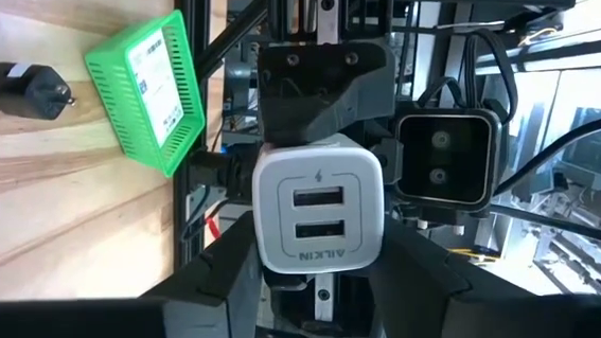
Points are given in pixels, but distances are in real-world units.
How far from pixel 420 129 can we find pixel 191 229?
0.44 metres

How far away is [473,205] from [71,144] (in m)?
0.33

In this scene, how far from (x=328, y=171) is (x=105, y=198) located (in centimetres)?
36.1

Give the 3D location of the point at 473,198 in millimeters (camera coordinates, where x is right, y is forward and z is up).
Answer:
(84, 172, -15)

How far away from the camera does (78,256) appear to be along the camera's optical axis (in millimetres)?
338

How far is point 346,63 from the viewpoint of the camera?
0.14 meters

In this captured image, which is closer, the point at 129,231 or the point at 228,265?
the point at 228,265

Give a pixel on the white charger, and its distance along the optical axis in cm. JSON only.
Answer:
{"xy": [318, 217], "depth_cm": 8.5}

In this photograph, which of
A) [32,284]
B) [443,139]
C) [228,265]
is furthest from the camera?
[32,284]

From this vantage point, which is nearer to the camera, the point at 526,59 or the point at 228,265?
the point at 228,265

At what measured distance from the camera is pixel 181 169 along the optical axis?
50.4cm

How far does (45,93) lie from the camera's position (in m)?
0.24

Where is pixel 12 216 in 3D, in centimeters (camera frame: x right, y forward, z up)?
(-22.7, 26.1, -3.8)

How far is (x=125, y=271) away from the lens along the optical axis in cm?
41.8

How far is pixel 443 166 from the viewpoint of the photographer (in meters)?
0.18

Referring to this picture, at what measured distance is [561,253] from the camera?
9.746ft

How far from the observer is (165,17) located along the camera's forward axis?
1.170ft

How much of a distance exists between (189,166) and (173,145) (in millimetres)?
112
